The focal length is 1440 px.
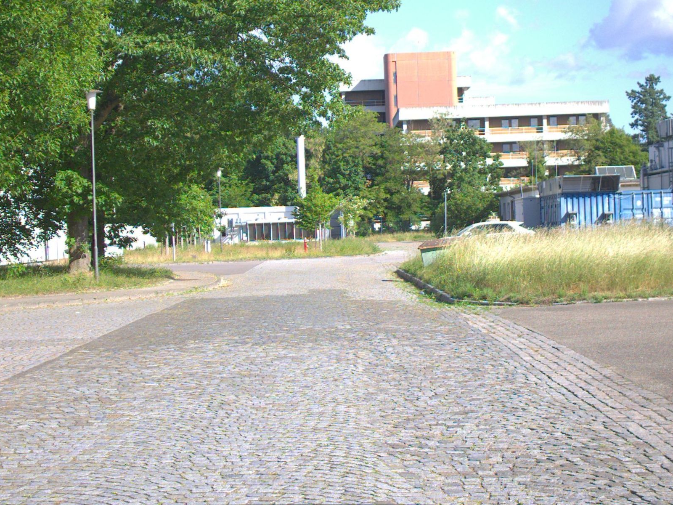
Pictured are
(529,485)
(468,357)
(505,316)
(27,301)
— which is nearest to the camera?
(529,485)

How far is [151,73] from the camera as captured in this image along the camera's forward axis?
44347mm

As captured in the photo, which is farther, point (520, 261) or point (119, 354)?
point (520, 261)

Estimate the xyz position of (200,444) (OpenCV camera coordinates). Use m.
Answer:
(-0.98, 1.37, 10.31)

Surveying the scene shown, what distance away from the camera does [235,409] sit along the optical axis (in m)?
12.2

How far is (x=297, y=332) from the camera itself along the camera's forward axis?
856 inches

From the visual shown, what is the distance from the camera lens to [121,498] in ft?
26.8

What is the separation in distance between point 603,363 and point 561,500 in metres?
7.95

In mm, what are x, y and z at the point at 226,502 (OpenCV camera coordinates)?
(-618, 1400, 8110)

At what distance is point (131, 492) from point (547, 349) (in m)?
10.4

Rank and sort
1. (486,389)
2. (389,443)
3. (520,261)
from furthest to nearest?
(520,261) > (486,389) > (389,443)

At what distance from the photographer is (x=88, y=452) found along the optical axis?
33.1 ft

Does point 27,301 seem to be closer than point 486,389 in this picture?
No

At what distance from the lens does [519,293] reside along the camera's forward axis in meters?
28.2

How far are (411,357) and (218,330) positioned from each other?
19.1ft

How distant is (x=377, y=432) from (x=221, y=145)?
3302cm

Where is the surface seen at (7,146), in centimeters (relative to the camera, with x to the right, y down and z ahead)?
(-719, -231, 3139)

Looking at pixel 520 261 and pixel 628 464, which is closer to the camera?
pixel 628 464

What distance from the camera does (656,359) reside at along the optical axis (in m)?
16.1

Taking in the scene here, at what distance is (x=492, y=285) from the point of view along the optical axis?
97.6 ft

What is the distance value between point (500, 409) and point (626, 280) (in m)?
15.9

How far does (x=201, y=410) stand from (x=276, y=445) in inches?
82.5

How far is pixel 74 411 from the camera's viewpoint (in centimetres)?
1229
